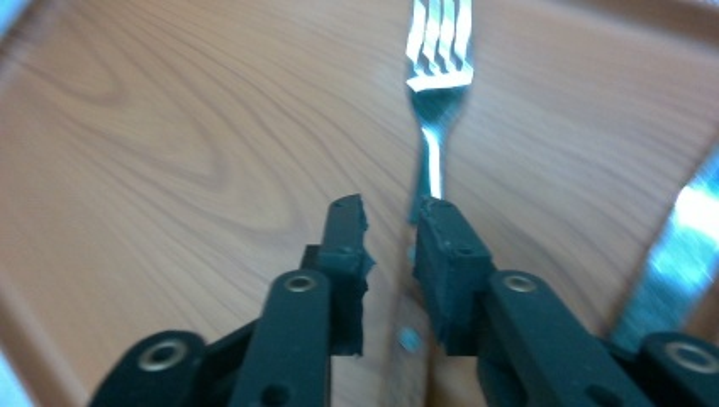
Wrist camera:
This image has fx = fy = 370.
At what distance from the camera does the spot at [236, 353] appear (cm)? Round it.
6 centimeters

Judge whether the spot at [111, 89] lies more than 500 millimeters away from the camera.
nope

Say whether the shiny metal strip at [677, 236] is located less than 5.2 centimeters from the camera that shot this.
nope

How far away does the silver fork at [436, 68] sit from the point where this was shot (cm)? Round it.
15 centimeters

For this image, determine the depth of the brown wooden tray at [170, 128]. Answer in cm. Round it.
18 centimeters

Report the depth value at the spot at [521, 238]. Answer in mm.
127 millimeters

